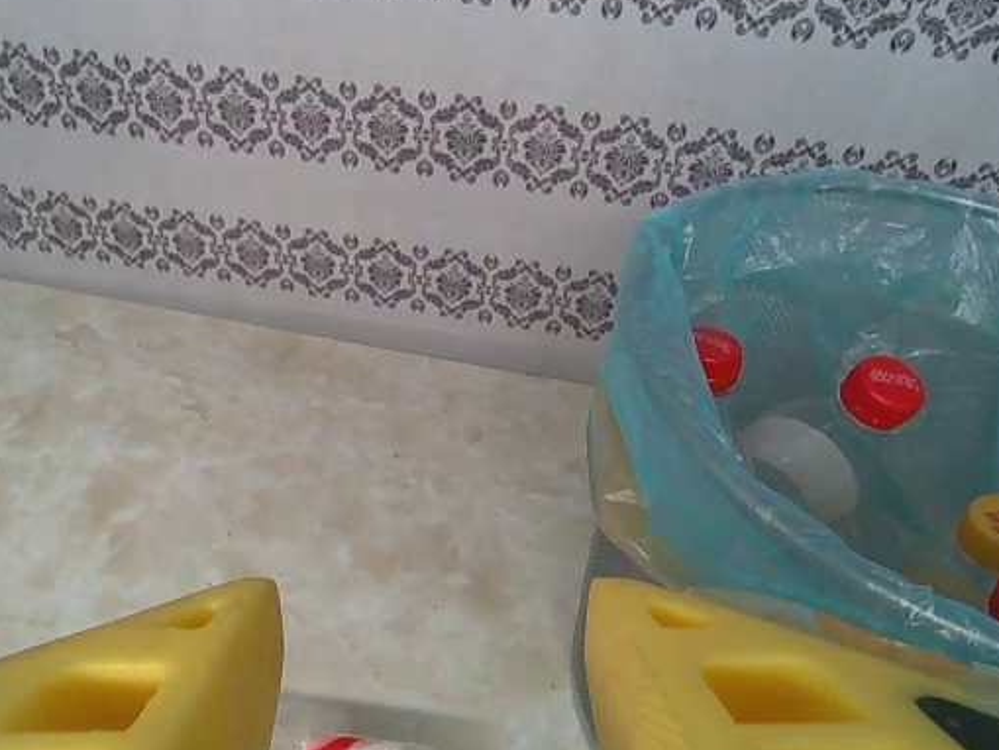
Operator: Is the bag at pixel (668, 297) located at the right of the gripper, in this picture?
A: No
B: Yes
Robot: B
Operator: How far forward, along the gripper's axis, is the bag at pixel (668, 297) from the tips of the jaws?
A: 13.1 centimetres
B: 8.3 centimetres
C: 20.7 centimetres
Robot: C
